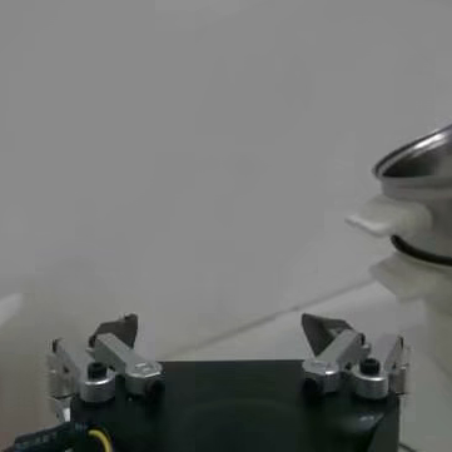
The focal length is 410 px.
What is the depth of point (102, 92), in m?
0.633
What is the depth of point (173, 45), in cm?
62.3
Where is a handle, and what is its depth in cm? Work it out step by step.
Location: (388, 217)
Endpoints: (347, 216), (431, 216)
Size in pixels = 431 − 347 = 84 px
Physical size ≈ 7.1 cm
Distance from the camera = focal length × physical size ÷ size in pixels = 410 × 7.1 ÷ 84 = 34.7 cm
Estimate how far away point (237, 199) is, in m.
0.661
